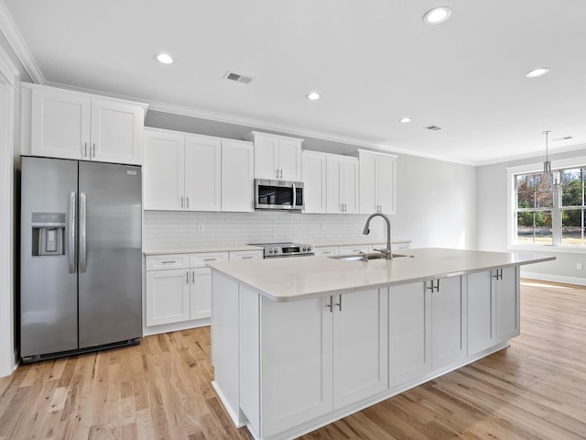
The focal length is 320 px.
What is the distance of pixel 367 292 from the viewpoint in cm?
191

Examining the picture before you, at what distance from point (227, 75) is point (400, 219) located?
4345mm

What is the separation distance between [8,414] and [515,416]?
10.2ft

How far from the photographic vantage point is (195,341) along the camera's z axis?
318 centimetres

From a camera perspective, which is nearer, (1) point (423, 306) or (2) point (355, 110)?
(1) point (423, 306)

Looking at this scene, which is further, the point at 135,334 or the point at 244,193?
the point at 244,193

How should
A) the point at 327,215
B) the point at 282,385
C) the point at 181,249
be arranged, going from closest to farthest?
the point at 282,385, the point at 181,249, the point at 327,215

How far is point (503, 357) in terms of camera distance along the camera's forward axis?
8.98ft

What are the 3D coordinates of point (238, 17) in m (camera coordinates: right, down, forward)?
(-0.38, -1.40, 2.19)

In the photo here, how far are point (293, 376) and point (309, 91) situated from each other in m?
2.83

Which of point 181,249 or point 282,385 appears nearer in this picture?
point 282,385

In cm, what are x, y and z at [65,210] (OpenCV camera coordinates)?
(-196, -8, 272)

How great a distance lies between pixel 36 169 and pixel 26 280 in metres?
0.92

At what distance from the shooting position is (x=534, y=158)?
6.52 m

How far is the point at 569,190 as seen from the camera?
239 inches

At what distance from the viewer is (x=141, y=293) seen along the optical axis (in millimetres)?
3098

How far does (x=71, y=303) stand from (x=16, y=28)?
2180 mm

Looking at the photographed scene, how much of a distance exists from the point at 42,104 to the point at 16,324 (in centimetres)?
188

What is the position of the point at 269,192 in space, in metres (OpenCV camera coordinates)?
(-0.31, -0.36, 4.21)

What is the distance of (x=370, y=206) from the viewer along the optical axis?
17.1ft

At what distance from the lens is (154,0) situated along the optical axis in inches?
79.6

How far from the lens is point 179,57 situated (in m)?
2.72

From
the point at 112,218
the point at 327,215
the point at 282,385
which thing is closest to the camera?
the point at 282,385
